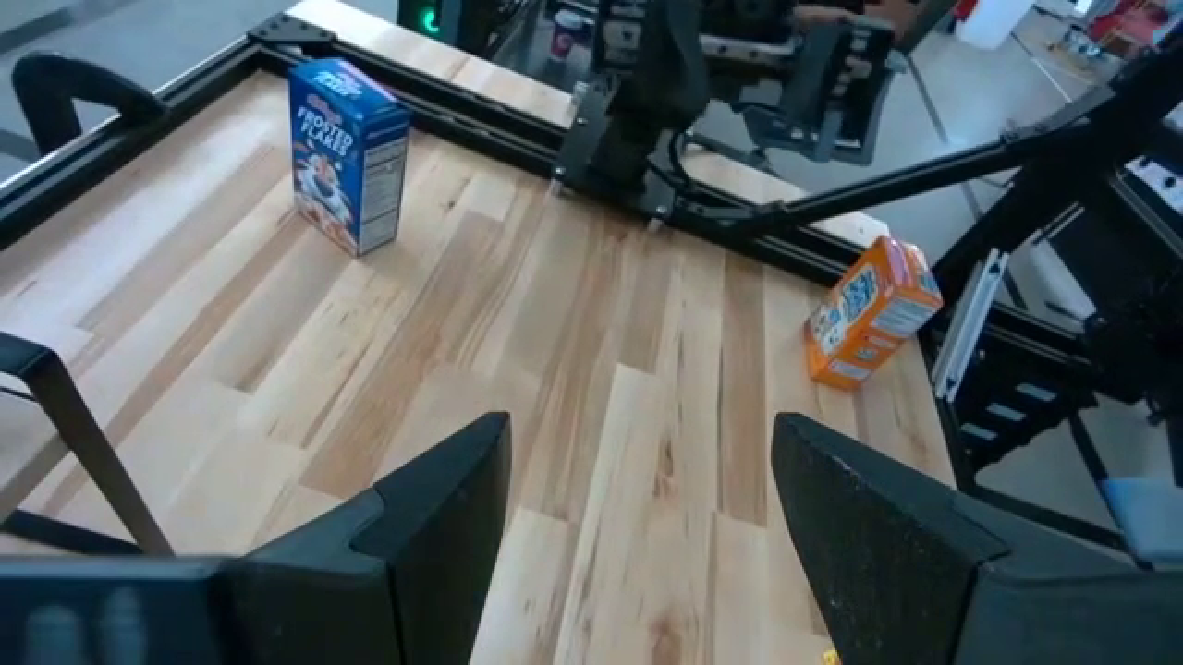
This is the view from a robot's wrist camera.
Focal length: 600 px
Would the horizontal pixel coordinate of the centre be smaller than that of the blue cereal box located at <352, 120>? no
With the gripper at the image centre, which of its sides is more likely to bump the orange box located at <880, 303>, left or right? right
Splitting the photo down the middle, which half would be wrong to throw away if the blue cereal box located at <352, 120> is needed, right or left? left
